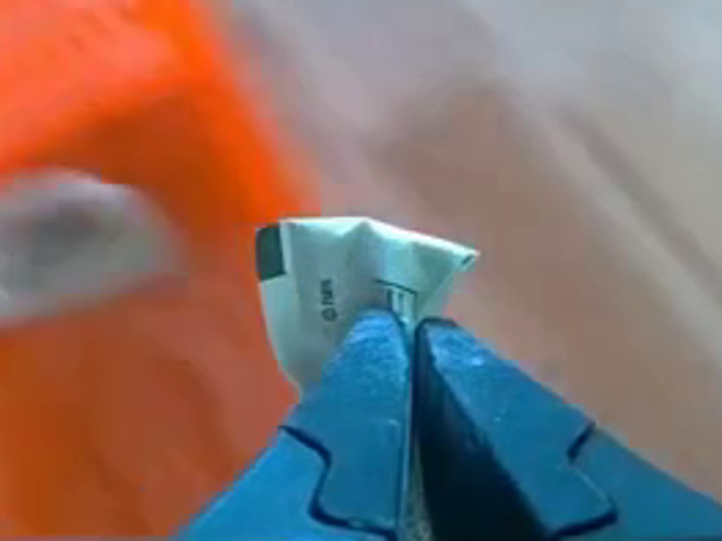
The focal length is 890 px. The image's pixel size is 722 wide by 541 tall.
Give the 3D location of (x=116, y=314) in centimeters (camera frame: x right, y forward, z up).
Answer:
(-6.1, 22.2, -1.1)

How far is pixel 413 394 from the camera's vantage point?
0.299 feet

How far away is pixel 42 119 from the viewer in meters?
0.234

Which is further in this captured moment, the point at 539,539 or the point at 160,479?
the point at 160,479

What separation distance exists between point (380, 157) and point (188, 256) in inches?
2.13

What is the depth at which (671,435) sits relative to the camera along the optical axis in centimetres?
19.7

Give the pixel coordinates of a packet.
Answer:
(363, 270)

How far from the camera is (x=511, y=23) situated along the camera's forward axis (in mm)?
229

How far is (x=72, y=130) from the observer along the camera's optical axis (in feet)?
0.778

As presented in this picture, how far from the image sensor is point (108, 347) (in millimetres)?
221

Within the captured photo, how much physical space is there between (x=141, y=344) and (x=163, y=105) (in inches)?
2.51

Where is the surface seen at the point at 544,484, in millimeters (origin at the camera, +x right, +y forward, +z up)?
(14, 68, -16)

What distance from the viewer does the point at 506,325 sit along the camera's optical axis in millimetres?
209

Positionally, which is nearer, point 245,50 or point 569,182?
point 569,182

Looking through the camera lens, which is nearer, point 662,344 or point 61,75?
point 662,344

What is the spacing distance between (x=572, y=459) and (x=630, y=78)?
168 mm

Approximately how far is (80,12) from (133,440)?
10.4cm

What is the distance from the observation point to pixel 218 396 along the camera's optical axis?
0.699ft
